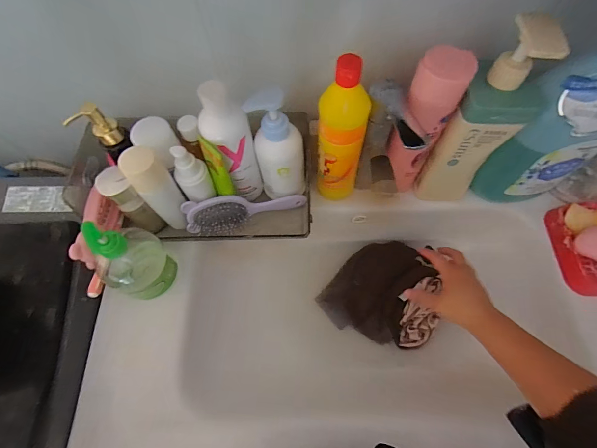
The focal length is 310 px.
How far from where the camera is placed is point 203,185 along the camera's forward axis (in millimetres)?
431

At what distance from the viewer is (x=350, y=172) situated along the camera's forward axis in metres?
0.45

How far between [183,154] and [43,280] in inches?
10.00

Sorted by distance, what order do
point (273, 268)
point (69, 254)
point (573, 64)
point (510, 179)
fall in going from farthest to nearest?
point (273, 268) → point (510, 179) → point (69, 254) → point (573, 64)

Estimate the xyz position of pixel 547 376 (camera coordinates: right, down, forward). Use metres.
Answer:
(0.250, 0.153, 0.309)

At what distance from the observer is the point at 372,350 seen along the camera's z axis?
51.0cm

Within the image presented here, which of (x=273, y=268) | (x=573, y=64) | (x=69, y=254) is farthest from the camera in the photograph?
(x=273, y=268)

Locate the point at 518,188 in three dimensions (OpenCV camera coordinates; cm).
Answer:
(31.8, -5.1, 44.4)

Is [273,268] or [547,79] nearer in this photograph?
[547,79]

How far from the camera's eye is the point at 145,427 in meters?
0.42

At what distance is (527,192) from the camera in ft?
1.48

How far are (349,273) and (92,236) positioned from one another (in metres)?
0.40

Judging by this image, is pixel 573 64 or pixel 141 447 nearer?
pixel 573 64

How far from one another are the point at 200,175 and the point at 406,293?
0.36 meters

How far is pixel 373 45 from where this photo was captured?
1.202 feet

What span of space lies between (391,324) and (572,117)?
1.210 feet

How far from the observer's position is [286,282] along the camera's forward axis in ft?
1.81

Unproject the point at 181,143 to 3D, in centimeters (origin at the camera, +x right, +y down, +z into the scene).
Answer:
(-15.7, -10.8, 41.5)

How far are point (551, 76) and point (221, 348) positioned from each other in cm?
56.0

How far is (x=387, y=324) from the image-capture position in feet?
1.71

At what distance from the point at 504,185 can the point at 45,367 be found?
665 millimetres

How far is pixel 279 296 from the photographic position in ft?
1.78

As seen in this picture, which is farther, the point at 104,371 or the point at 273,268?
the point at 273,268
